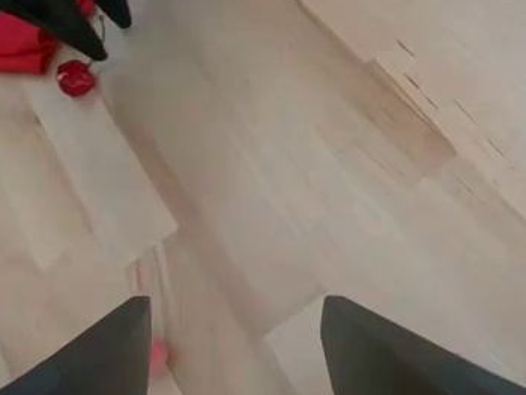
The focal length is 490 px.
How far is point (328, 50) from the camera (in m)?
0.284
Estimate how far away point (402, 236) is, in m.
0.240
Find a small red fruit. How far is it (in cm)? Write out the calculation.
Pixel: (77, 78)
Opposite edges: (67, 62), (84, 95)
Span in pixels = sqrt((84 - 67)^2 + (95 - 62)^2) = 37 px
True span: about 2.5 cm
Depth = focal length * true span / span in pixels = 490 * 2.5 / 37 = 33.1 cm
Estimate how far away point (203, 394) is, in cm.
25.3
